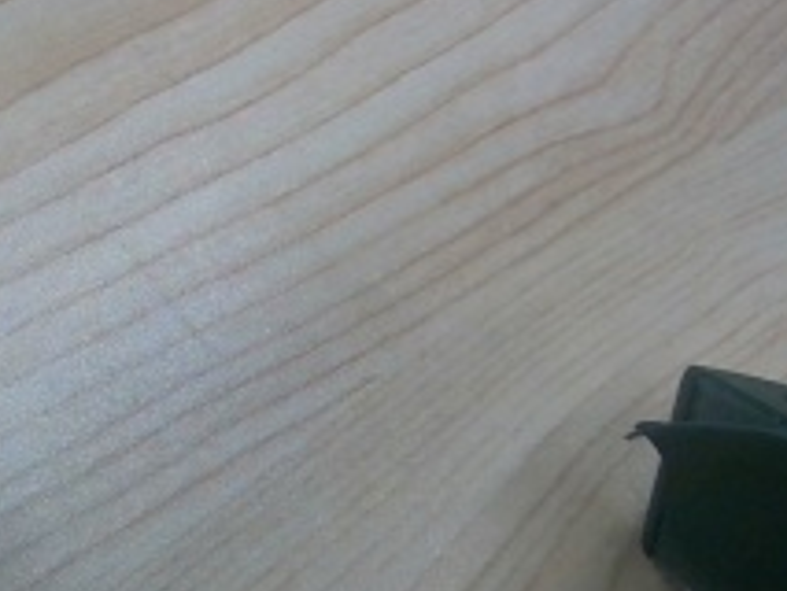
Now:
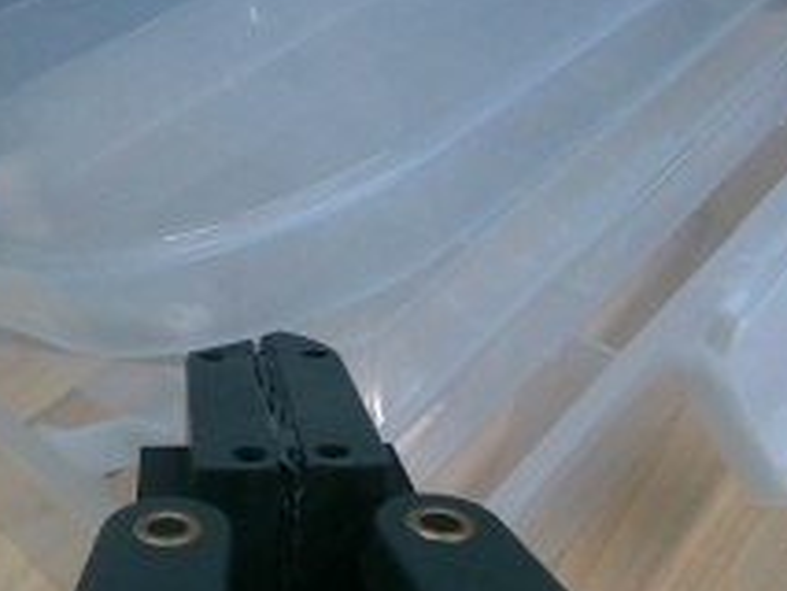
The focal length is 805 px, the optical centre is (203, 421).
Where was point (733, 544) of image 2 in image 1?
out of view
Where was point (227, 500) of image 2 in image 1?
on the gripper
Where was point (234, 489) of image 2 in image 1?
on the gripper
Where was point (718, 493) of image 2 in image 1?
out of view
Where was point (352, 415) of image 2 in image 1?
on the gripper
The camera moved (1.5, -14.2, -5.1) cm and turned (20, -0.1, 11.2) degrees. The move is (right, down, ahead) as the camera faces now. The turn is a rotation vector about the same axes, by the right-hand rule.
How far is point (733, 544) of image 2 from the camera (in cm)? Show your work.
In image 1: out of view, so can't triangulate
Depth by eye ~ 24.7 cm
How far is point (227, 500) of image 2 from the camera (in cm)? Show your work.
In image 1: it moves with the camera, so can't triangulate
Depth by eye ~ 8.8 cm
